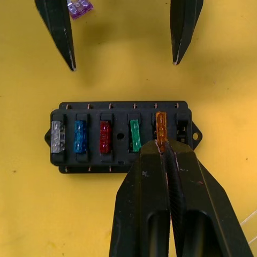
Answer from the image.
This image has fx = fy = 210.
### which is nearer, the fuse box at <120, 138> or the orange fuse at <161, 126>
the orange fuse

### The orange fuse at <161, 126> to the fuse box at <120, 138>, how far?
~1.3 inches

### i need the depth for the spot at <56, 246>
~6.1 inches

